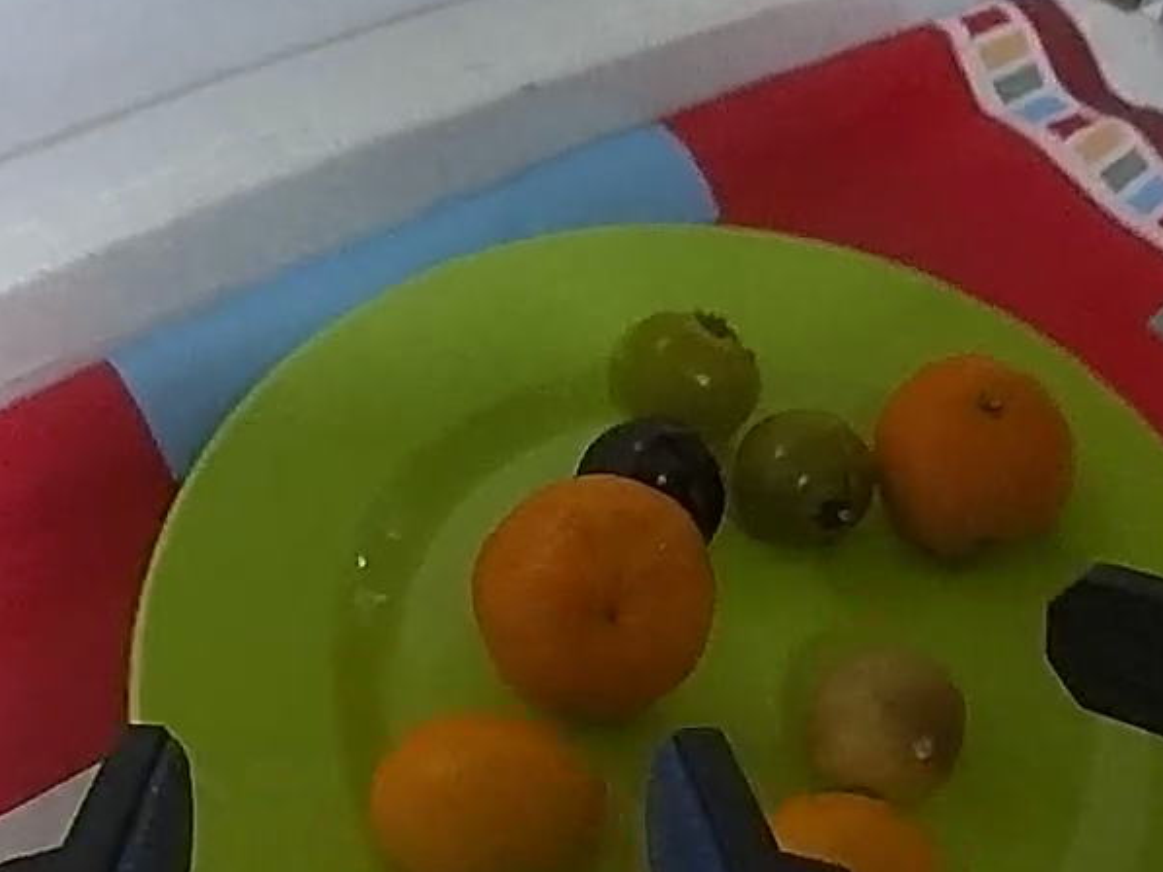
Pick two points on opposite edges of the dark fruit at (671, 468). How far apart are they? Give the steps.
True size ≈ 2.6 cm
Edge pixels: (605, 433), (726, 497)
Size in the image = sqrt((726 - 605)^2 + (497 - 433)^2) = 137 px
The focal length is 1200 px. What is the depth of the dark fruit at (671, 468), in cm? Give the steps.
Depth = focal length * true size / size in the image = 1200 * 2.6 / 137 = 22.8 cm
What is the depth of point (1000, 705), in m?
0.20
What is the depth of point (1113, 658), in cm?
12.3
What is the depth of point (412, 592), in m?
0.22
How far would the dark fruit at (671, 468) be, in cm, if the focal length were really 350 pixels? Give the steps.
Depth = focal length * true size / size in the image = 350 * 2.6 / 137 = 6.6 cm
